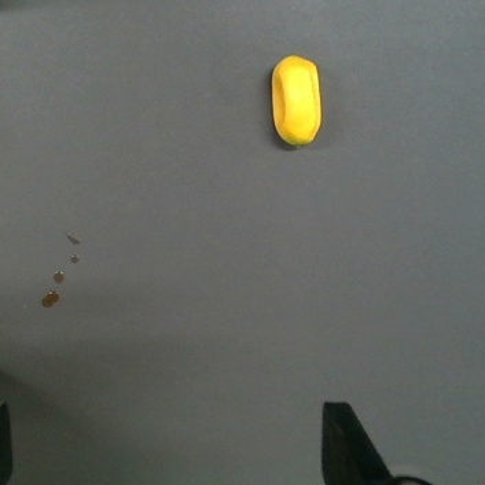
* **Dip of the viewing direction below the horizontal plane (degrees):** 76°
